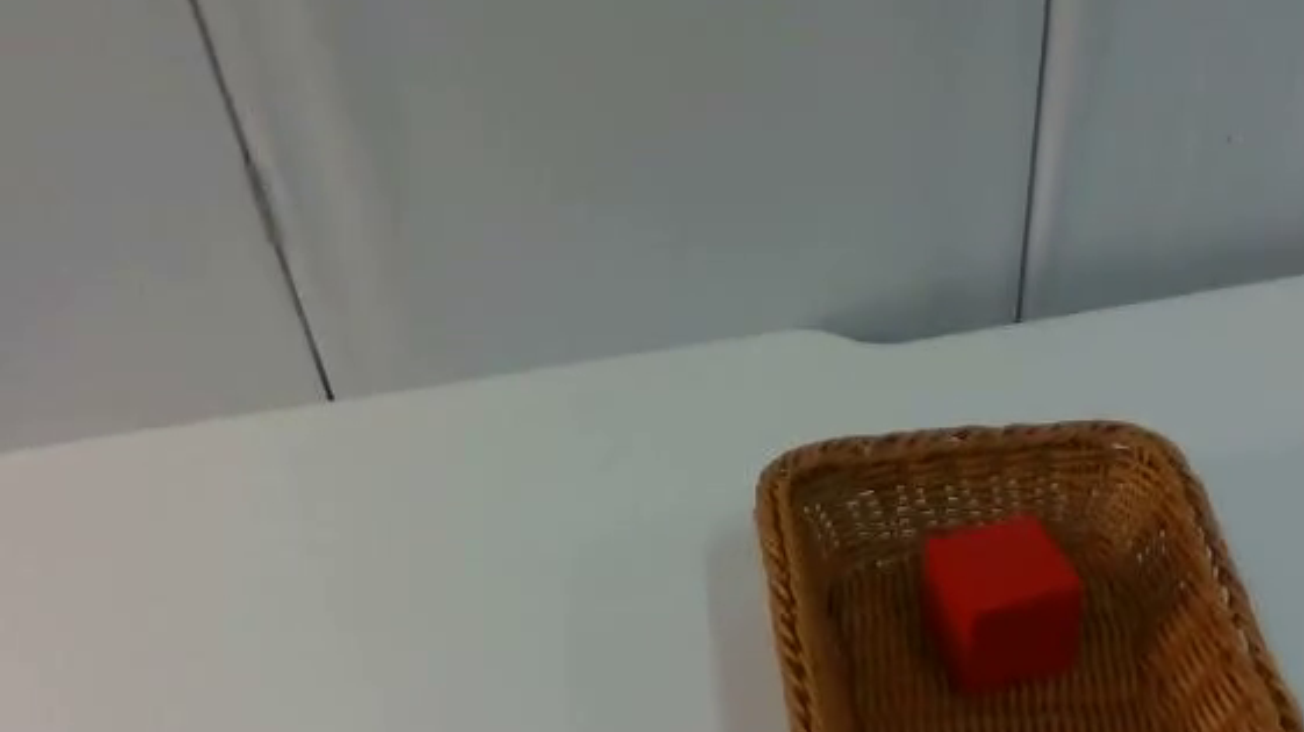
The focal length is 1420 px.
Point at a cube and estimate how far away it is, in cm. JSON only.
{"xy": [1005, 598], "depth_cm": 56.2}
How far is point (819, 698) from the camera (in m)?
0.537
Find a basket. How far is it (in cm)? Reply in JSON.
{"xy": [791, 658], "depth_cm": 54.9}
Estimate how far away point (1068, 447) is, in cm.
64.1
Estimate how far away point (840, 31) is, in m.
0.692
